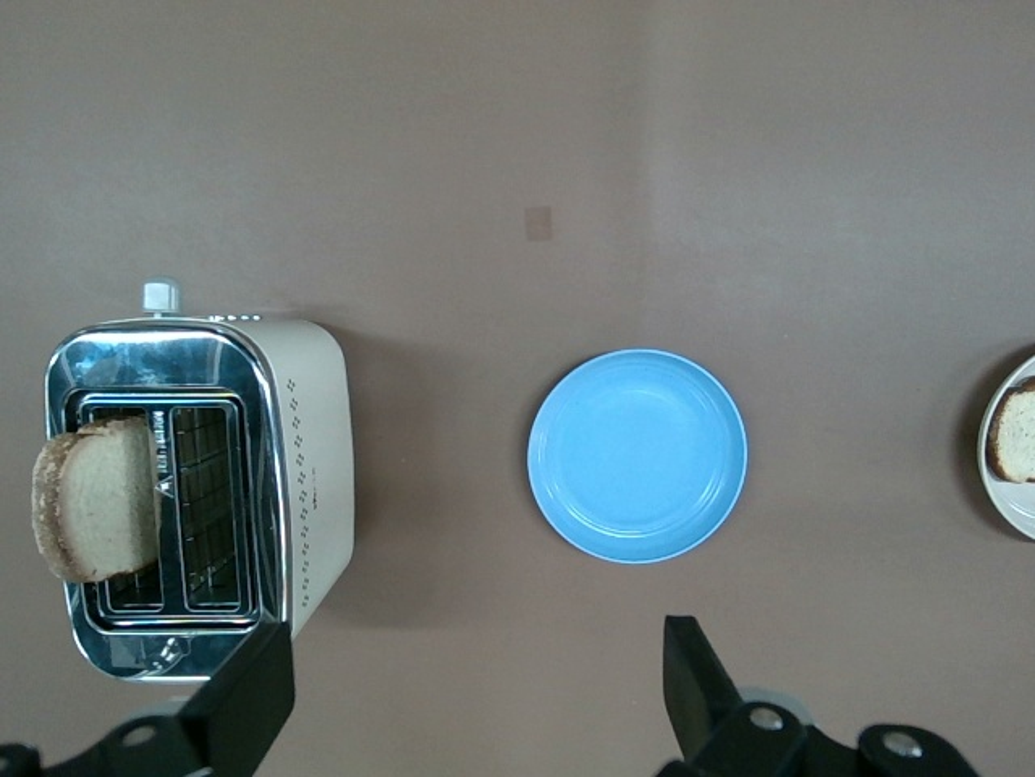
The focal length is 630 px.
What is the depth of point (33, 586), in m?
0.604
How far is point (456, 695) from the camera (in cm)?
62.0
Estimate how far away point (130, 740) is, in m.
0.101
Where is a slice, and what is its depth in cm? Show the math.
Pixel: (94, 497)
Edges: (90, 423), (99, 580)
Span in the image = sqrt((99 - 90)^2 + (580 - 423)^2) = 157 px
Physical span: about 9.8 cm
Depth = focal length * physical span / span in the image = 630 * 9.8 / 157 = 39.3 cm
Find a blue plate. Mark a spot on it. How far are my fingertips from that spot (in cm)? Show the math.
Where the fingertips would meet: at (483, 632), depth: about 16.4 cm
Blue plate: at (637, 445), depth: about 58.0 cm
Ahead = object depth - fingertip depth = 58.0 - 16.4 = 41.6 cm
Right of the fingertips: about 11.7 cm
Down from the fingertips: about -1.6 cm
Straight-line distance = sqrt(ahead^2 + right^2 + down^2) = sqrt(41.6^2 + 11.7^2 + (-1.6)^2) = 43.2 cm
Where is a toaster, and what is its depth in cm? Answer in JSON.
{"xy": [243, 395], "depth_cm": 39.7}
